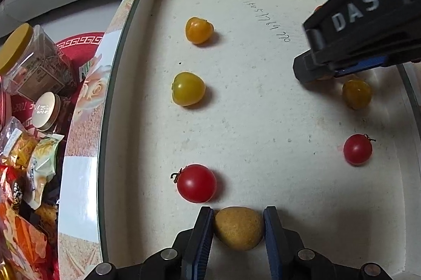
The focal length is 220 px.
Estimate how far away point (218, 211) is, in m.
0.129
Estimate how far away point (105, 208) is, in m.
0.100
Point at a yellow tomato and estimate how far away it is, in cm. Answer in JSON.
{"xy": [355, 94], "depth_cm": 13.3}
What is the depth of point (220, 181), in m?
0.133
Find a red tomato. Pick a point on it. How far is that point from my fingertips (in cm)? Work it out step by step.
Where the fingertips would meet: pixel (238, 213), depth ≈ 13.1 cm
Red tomato: pixel (197, 182), depth ≈ 11.4 cm
Forward = object depth - fingertip depth = 11.4 - 13.1 = -1.7 cm
Right of the fingertips ≈ -2.2 cm
Down from the fingertips ≈ -2.1 cm
Straight-line distance = √(forward² + right² + down²) = √((-1.7)² + (-2.2)² + (-2.1)²) = 3.5 cm
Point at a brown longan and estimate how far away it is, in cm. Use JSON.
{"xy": [238, 228], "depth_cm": 10.6}
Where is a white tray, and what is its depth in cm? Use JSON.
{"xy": [418, 183], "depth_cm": 12.0}
